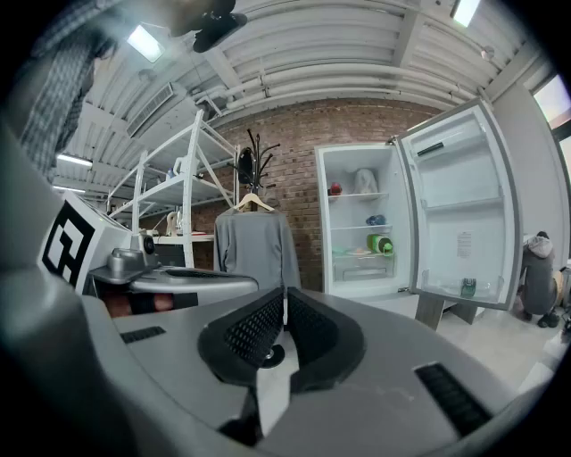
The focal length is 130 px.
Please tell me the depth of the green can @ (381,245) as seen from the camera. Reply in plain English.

About 684mm.

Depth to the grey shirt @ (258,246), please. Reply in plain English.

Roughly 771mm from the viewpoint.

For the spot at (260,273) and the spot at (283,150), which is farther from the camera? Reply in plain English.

The spot at (283,150) is more distant.

